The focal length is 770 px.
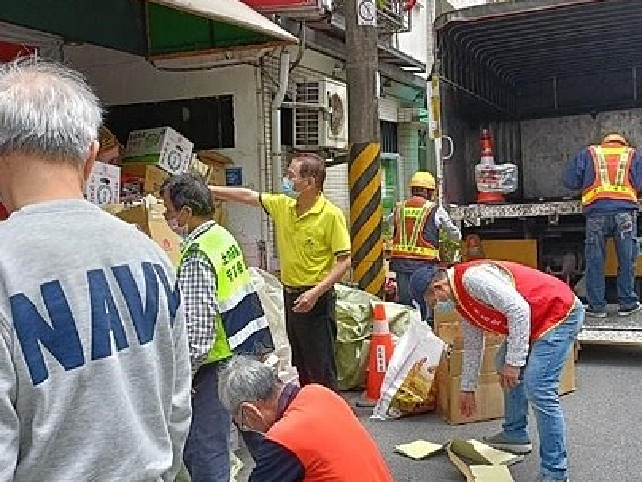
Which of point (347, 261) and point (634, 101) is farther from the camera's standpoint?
point (634, 101)

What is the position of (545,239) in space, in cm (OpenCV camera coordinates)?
(210, -1, 724)

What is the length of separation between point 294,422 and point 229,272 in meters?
1.01

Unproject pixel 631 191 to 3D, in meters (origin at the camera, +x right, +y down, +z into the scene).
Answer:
(2.52, -0.40, 6.29)

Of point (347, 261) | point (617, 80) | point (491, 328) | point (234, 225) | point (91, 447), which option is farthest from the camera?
point (617, 80)

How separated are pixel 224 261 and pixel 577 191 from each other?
4.73 m

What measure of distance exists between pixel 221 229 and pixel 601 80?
6356 mm

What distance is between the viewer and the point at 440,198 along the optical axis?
691 centimetres

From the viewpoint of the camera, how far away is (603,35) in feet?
24.5

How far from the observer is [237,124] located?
6.93 m

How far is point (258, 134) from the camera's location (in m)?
6.91

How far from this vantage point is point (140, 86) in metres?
6.95

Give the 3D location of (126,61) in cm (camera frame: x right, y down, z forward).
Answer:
(-175, -161, 692)

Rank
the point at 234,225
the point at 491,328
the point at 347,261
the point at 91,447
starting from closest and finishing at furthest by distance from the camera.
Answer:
the point at 91,447 → the point at 491,328 → the point at 347,261 → the point at 234,225

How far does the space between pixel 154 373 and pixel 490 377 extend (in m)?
3.91

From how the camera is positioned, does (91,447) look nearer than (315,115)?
Yes

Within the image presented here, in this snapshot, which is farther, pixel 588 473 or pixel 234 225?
pixel 234 225

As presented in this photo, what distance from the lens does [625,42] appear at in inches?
298

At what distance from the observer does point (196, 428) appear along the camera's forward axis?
3.32m

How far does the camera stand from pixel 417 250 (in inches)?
255

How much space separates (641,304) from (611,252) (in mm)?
520

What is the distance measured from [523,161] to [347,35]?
9.93 feet

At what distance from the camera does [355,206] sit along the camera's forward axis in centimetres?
660
